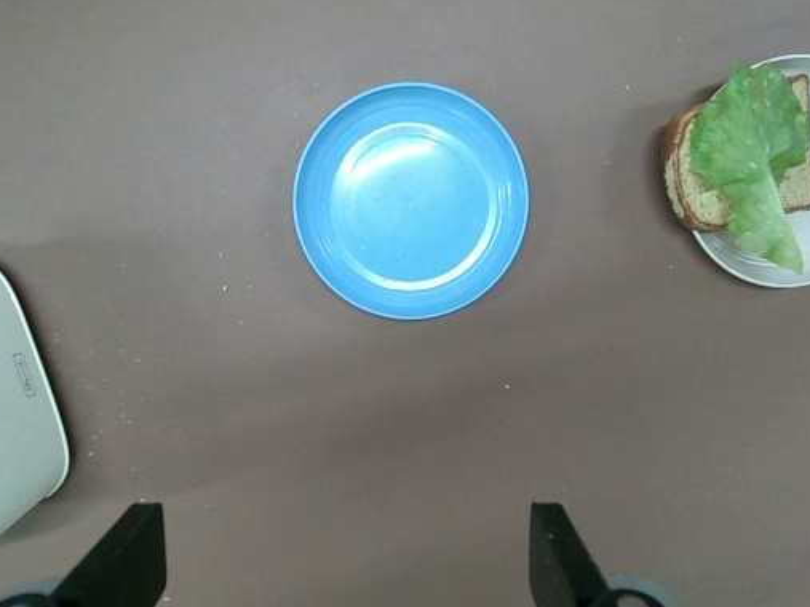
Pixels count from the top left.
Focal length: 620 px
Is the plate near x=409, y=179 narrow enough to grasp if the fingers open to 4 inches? Nope
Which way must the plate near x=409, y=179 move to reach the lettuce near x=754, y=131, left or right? Right
